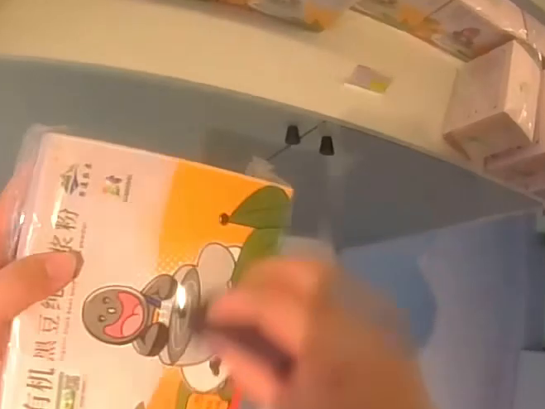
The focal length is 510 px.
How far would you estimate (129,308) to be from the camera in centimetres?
27.3

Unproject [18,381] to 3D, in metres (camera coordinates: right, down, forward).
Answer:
(-0.139, 0.095, 0.243)

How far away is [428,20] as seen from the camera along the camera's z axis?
0.80 metres

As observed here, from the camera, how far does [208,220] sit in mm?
288

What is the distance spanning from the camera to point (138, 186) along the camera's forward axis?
0.27 m

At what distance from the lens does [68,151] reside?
0.25 m

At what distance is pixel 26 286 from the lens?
0.24 metres

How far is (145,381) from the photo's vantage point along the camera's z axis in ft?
0.91

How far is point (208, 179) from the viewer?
28.6 centimetres

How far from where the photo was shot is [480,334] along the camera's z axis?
183.9 cm
